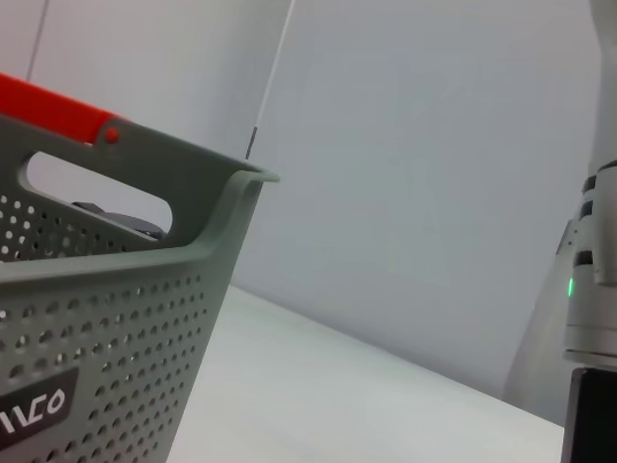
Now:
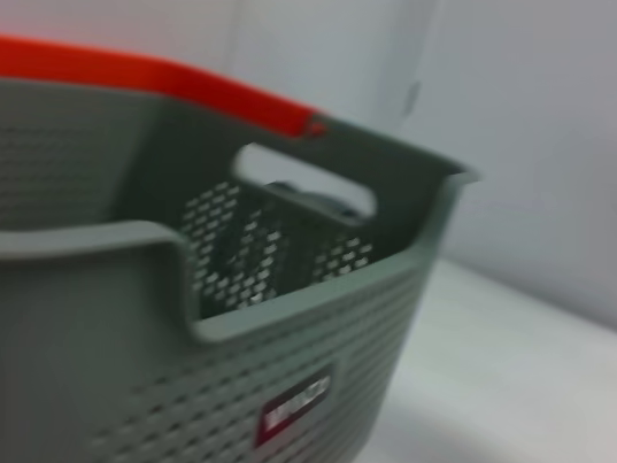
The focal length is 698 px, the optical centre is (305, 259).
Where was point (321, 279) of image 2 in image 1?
[114, 305]
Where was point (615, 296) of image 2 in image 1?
[449, 346]
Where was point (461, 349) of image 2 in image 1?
[287, 394]
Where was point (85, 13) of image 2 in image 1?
out of view
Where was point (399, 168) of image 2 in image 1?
[199, 177]
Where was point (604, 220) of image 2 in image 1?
[437, 268]
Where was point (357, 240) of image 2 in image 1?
hidden
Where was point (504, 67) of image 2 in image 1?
[342, 116]
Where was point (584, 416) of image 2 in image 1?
[409, 461]
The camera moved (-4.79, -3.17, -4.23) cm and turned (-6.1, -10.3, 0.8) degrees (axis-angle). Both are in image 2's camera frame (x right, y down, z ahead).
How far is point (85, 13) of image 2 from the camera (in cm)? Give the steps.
Match in image 1: out of view, so can't triangulate
Estimated depth ≈ 44.7 cm
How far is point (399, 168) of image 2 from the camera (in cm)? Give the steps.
Match in image 1: (199, 177)
Lens distortion: small
Without the rotation = (199, 177) rotated by (6.1, 10.3, -0.8) degrees = (323, 102)
Parallax in x = 323 − 399 = -76 px
Pixels from centre = 323 − 305 = 18 px
Depth = (focal length × move right − pixels from centre × move ahead) ÷ parallax = (698 × (-4.79) − 18 × (-4.23)) ÷ (-76) = (-3343.42 − (-76.14)) ÷ (-76) = -3267.28 ÷ (-76) = 43.0 cm
